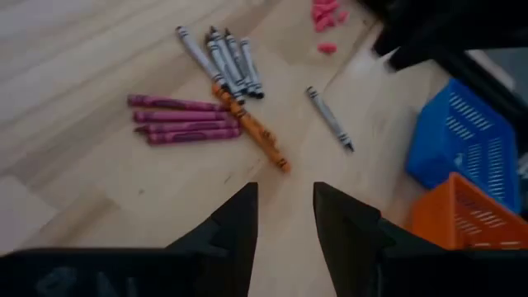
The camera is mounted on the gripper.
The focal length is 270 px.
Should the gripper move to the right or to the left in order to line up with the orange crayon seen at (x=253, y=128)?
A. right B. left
B.
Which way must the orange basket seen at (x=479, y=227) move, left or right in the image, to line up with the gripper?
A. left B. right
A.
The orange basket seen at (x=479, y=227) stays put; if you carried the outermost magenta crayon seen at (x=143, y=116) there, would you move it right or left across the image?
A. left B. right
B.
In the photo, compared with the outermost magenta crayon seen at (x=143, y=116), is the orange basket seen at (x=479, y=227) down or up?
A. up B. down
B.
